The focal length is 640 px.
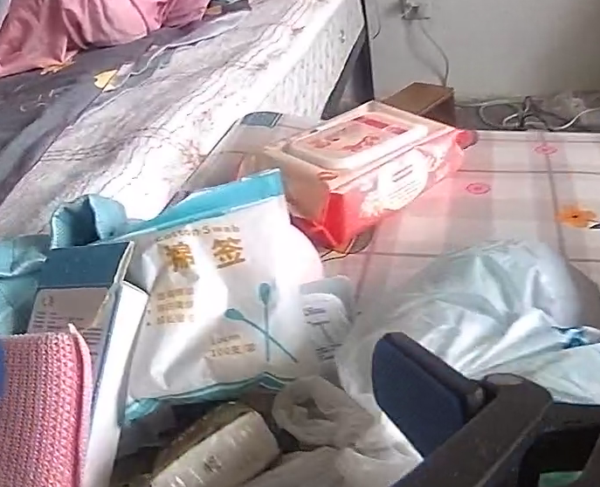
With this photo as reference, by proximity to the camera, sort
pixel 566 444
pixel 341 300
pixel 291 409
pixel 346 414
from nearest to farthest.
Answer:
pixel 566 444, pixel 346 414, pixel 291 409, pixel 341 300

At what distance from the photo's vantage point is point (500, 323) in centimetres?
25.9

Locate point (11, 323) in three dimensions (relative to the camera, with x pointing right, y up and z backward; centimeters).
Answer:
(-16.4, -4.9, -35.0)

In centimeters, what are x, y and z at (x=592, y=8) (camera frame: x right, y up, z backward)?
(89.3, 66.2, -171.4)

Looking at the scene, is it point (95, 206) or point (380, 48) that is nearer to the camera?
point (95, 206)

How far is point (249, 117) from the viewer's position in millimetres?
720

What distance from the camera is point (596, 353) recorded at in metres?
0.23

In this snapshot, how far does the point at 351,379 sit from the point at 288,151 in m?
0.32

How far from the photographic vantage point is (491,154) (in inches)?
23.98

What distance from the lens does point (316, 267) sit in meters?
0.41

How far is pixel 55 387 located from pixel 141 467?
0.07 m

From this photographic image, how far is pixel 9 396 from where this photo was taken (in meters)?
0.27

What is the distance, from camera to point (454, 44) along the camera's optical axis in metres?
1.88

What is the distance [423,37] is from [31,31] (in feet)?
4.09

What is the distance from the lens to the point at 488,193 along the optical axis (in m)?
0.55

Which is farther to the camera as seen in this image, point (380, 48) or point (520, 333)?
point (380, 48)

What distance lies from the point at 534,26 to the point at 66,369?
72.90 inches

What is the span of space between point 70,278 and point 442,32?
5.781 ft

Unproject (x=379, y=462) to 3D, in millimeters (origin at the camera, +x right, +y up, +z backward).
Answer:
(28, -74, -212)

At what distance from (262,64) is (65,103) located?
10.10 inches

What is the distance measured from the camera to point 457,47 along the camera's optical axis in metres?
1.89

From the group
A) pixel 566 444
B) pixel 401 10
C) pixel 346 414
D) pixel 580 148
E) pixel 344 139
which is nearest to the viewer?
pixel 566 444

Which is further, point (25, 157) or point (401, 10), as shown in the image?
point (401, 10)
